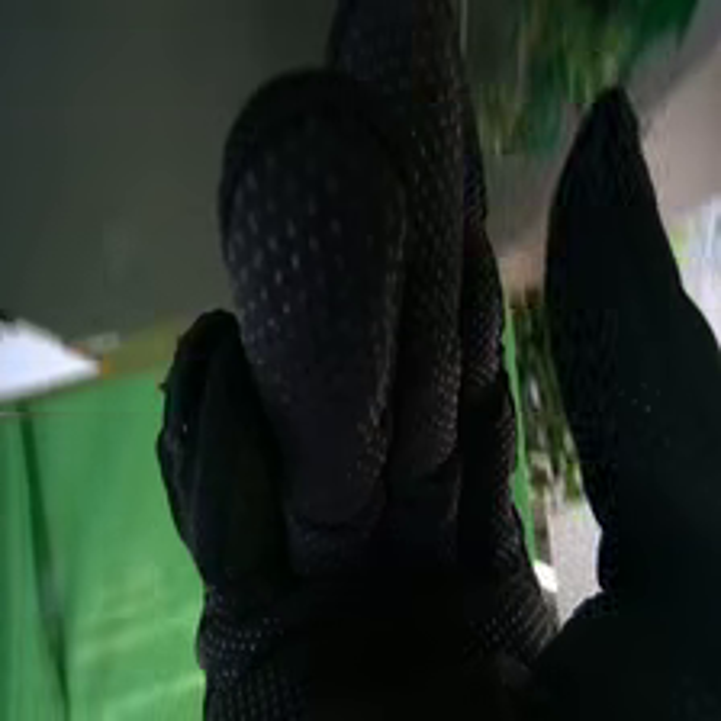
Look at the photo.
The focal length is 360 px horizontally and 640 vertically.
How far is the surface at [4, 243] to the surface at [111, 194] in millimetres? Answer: 59 millimetres
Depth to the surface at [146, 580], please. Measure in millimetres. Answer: 1176 millimetres
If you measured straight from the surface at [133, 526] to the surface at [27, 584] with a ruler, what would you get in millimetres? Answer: 295 millimetres
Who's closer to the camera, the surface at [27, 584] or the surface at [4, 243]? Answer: The surface at [4, 243]
